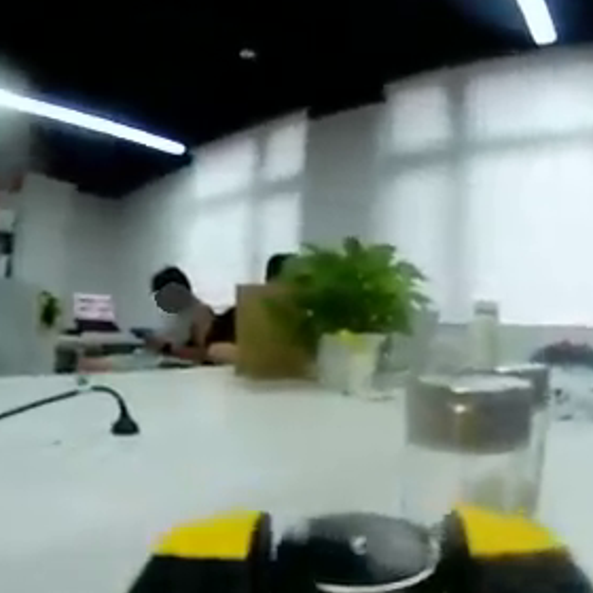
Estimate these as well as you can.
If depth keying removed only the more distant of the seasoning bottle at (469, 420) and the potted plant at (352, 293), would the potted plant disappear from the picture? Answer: yes
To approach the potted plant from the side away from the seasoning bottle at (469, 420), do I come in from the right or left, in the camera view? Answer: left
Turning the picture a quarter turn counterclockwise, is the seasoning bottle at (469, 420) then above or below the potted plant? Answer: above
